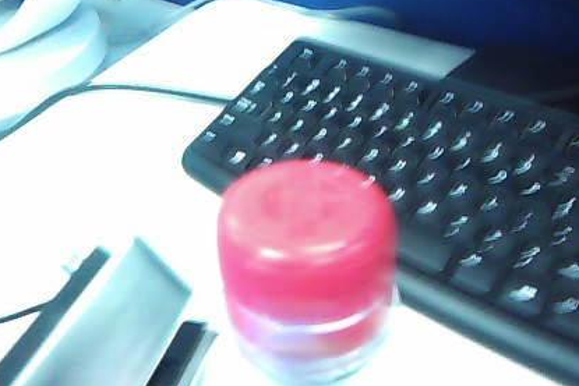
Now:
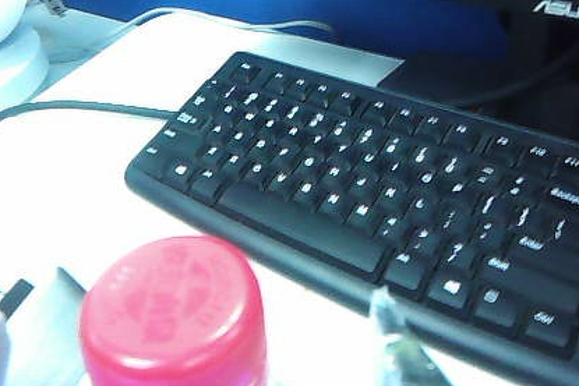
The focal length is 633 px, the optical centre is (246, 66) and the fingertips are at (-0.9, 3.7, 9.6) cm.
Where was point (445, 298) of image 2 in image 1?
[520, 304]
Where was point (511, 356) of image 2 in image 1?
out of view
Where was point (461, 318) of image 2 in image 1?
[535, 325]
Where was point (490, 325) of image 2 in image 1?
[566, 334]
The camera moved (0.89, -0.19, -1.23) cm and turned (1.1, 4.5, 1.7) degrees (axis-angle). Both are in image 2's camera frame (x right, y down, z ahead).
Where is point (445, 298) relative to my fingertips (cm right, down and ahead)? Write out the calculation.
In image 1: (520, 304)
Lens distortion: small
Corrected for the turn = (520, 304) rotated by (-1.1, -4.5, -1.7) degrees = (471, 303)
Disparity in x = 471 − 445 = 26 px
Pixels from centre = 471 − 246 = 225 px
Depth = (focal length × move right − pixels from centre × move ahead) ÷ disparity = (633 × 0.89 − 225 × (-1.23)) ÷ 26 = (563.37 − (-276.75)) ÷ 26 = 840.12 ÷ 26 = 32.3 cm
Right of the camera = (x − centre x) × depth ÷ focal length = (445 − 246) × 32.3 ÷ 633 = 10.2 cm
Down from the camera = (y − centre y) × depth ÷ focal length = (298 − 66) × 32.3 ÷ 633 = 11.8 cm
From the fingertips = (right, down, depth) − fingertips = (10.2, 11.8, 32.3) − (-0.9, 3.7, 9.6) = (11.1, 8.1, 22.7) cm
Between the fingers? no
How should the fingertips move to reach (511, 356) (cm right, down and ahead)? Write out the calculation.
In image 1: out of view, so can't triangulate
Depth by eye ≈ 30.3 cm
Right of the camera = (x − centre x) × depth ÷ focal length = (511 − 246) × 30.3 ÷ 633 = 12.7 cm
Down from the camera = (y − centre y) × depth ÷ focal length = (356 − 66) × 30.3 ÷ 633 = 13.9 cm
From the fingertips = (right, down, depth) − fingertips = (12.7, 13.9, 30.3) − (-0.9, 3.7, 9.6) = (13.6, 10.2, 20.7) cm
Between the fingers? no
